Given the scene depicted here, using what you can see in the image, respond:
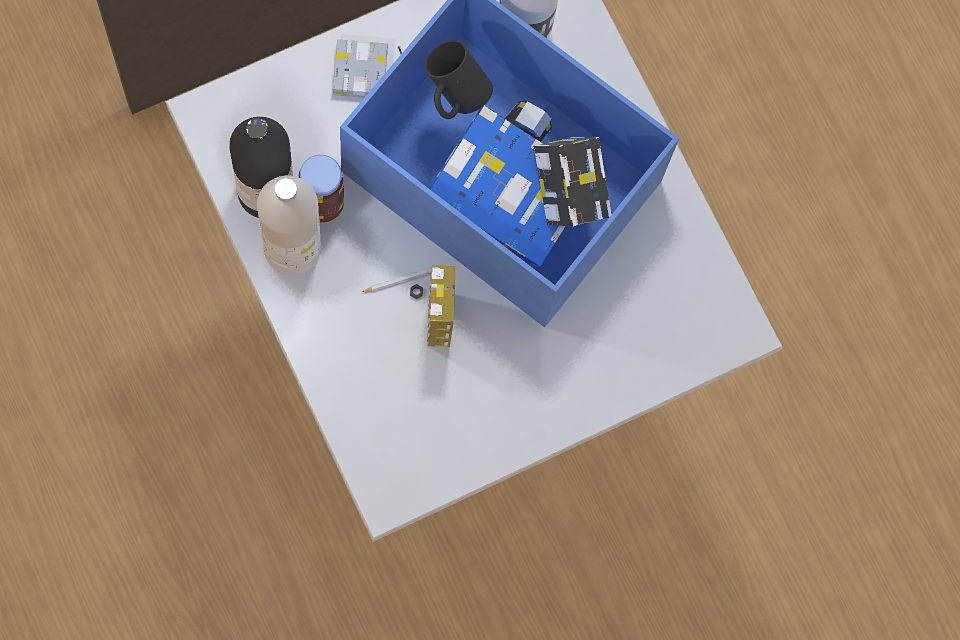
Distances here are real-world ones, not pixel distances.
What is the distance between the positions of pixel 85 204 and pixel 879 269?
1.56 metres

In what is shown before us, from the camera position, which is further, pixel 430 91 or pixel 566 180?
pixel 430 91

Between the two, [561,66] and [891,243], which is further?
[891,243]

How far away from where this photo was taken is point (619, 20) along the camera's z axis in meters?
4.71

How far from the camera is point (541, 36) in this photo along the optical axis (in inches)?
137.06

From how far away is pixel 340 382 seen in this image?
3567mm

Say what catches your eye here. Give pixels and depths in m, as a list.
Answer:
- mug [457, 79]: 3.455 m

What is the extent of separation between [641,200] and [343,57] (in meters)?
0.52

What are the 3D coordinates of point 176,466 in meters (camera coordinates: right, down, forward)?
(-0.576, 0.278, 4.450)

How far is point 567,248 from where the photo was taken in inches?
142.97

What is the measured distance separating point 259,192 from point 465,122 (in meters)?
0.38

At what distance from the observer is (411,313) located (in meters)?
3.60

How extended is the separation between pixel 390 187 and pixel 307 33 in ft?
3.90

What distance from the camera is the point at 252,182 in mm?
3442

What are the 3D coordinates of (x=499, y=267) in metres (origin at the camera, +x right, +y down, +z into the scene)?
(0.029, -0.078, 3.487)

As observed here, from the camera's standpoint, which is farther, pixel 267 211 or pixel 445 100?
pixel 445 100

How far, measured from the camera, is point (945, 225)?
4.64m

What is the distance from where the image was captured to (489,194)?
137.24 inches
